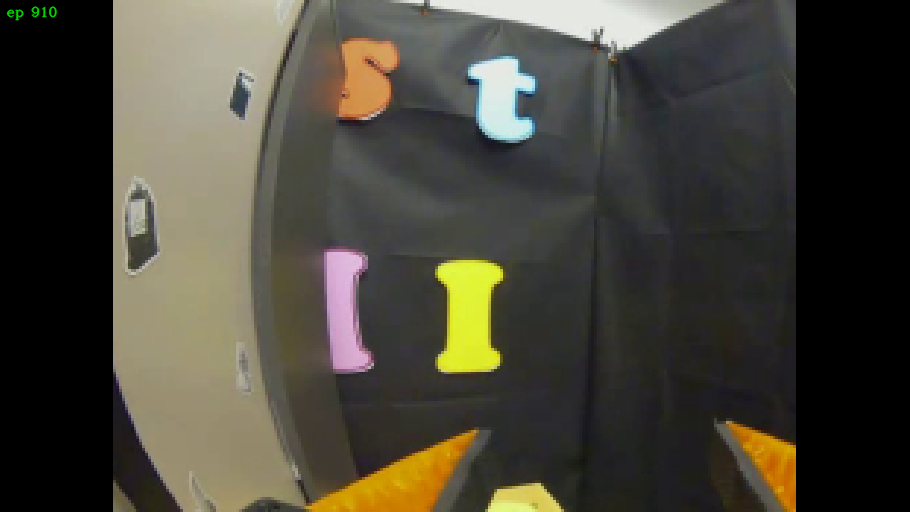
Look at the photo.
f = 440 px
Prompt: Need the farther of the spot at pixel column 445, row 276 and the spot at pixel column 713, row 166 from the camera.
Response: the spot at pixel column 445, row 276

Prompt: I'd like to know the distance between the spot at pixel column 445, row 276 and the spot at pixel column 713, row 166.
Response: 63.5 cm

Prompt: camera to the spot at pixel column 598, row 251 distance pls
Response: 104.2 cm

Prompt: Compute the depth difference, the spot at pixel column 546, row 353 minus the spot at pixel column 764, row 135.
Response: 41.7 cm

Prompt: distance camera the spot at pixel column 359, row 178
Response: 91.5 cm

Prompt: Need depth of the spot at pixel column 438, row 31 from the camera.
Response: 95.2 cm

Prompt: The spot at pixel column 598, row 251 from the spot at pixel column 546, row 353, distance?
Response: 32.2 cm

